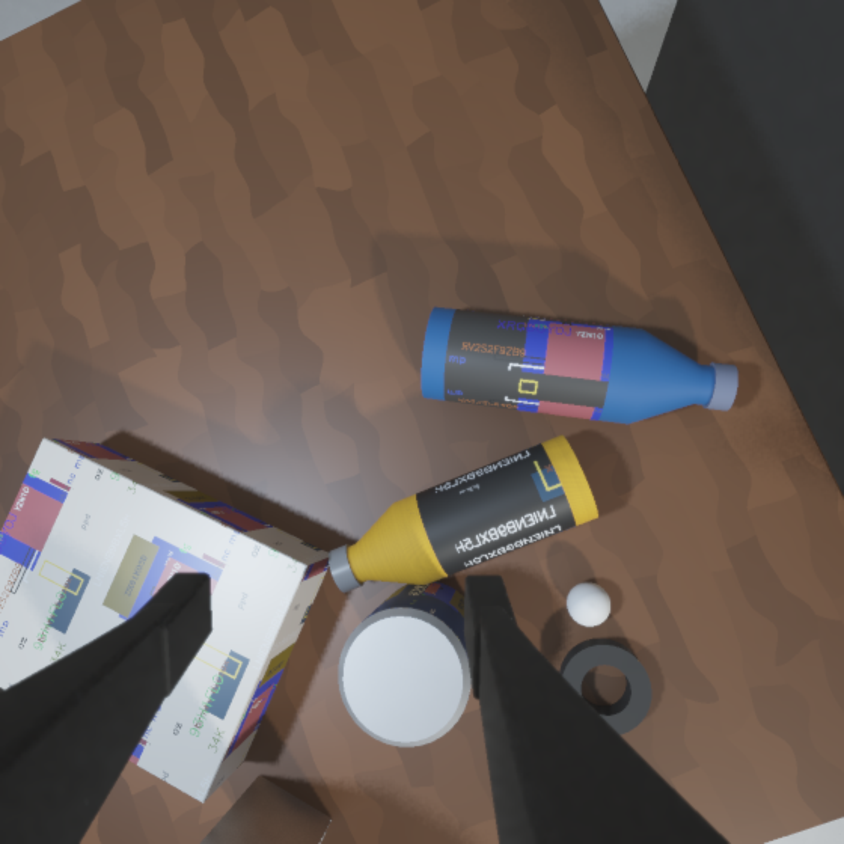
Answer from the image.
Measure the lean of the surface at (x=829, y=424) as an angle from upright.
0 deg.
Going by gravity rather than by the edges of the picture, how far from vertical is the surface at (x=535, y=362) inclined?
82 deg.
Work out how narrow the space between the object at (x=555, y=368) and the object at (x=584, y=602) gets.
10.9 cm.
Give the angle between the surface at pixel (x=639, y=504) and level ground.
0 deg.
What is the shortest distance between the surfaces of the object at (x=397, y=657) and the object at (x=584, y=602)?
6.2 cm.
